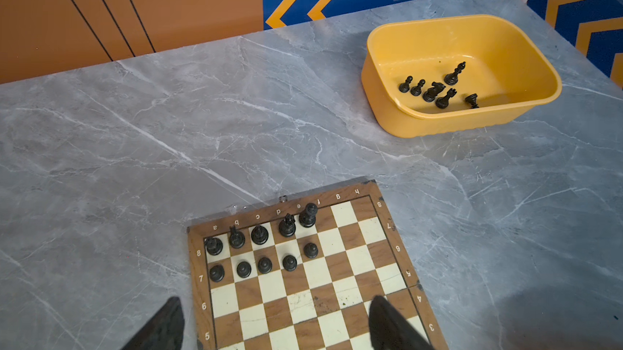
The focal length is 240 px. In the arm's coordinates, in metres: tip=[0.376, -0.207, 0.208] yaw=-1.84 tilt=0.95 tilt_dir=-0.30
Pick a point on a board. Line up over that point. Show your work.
Board: at (284, 338)
Where the gripper would land: (269, 309)
Gap right in the picture ~ 0.015 m
Gap up in the picture ~ -0.024 m
Picture right, in the arm's axes = (cos(yaw), sin(yaw)) = (cos(-1.84), sin(-1.84)) = (-0.266, -0.964)
Picture up, in the arm's axes = (-sin(yaw), cos(yaw)) = (0.964, -0.266)
Move = gap right * picture right + gap up * picture up = 0.015 * (-0.266, -0.964) + (-0.024) * (0.964, -0.266) = (-0.027, -0.008) m
Target = tip + move = (0.376, -0.207) + (-0.027, -0.008) = (0.349, -0.215) m
Length of the move = sqrt((-0.027)**2 + (-0.008)**2) = 0.028 m
Lined up before moving (within 0.02 m)? 0.028 >= 0.02, so no
